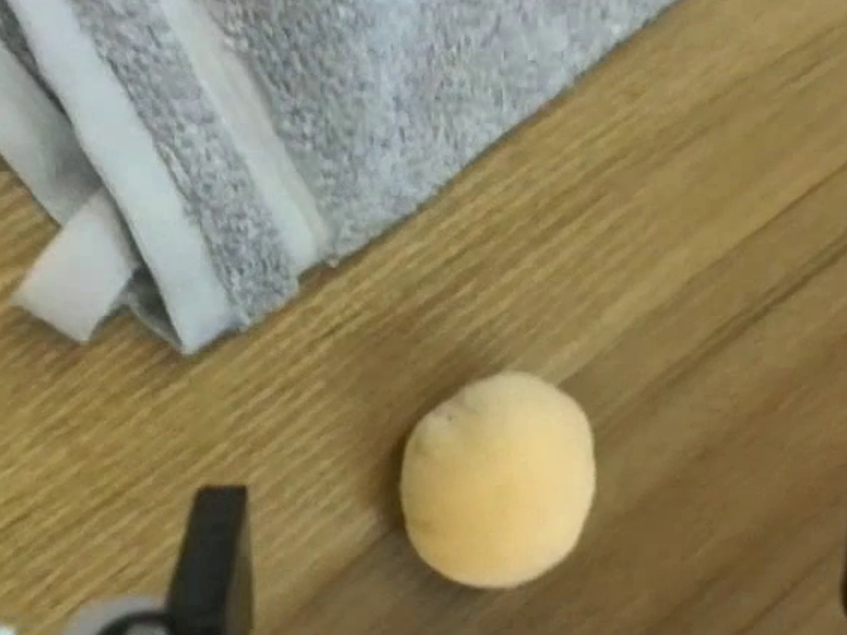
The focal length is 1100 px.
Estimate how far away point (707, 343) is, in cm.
29.8
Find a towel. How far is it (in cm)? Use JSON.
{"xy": [304, 21], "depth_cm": 22.0}
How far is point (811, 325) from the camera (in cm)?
30.8
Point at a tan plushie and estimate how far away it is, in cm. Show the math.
Location: (498, 458)
Endpoints: (497, 375), (497, 587)
Size in pixels = 587 − 375 = 212 px
Physical size ≈ 5.2 cm
Depth = focal length × physical size ÷ size in pixels = 1100 × 5.2 ÷ 212 = 27.0 cm
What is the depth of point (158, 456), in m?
0.26
